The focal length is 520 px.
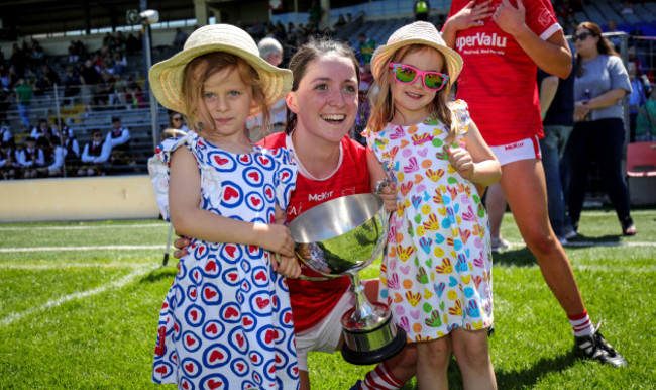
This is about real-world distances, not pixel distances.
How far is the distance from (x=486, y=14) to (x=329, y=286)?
1542 millimetres

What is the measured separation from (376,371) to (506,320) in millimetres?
1232

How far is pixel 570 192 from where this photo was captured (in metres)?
6.05

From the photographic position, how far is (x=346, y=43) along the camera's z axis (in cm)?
237

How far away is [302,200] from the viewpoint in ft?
7.23

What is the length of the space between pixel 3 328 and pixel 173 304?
2366 mm

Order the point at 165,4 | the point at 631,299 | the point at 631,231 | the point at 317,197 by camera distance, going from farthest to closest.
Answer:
1. the point at 165,4
2. the point at 631,231
3. the point at 631,299
4. the point at 317,197

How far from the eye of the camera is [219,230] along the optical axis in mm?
1762

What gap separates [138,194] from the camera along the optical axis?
10641mm

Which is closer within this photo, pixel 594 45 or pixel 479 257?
pixel 479 257

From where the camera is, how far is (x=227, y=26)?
6.74 ft

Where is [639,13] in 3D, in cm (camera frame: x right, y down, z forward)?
(1269, -738, 2138)

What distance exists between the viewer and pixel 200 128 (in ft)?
6.97

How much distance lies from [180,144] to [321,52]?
0.75 m

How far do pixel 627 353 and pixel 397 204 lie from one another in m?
1.54

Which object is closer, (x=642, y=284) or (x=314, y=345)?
(x=314, y=345)

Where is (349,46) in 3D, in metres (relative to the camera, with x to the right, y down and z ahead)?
(0.10, -0.66, 2.34)

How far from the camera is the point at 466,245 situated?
205 centimetres

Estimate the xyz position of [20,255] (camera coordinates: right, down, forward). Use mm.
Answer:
(-3872, 757, 6609)

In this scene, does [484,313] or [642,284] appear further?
[642,284]

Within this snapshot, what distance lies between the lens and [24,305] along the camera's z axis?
13.3 feet

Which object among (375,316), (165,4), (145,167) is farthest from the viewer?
(165,4)

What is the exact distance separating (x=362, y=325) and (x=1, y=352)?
2.49 m
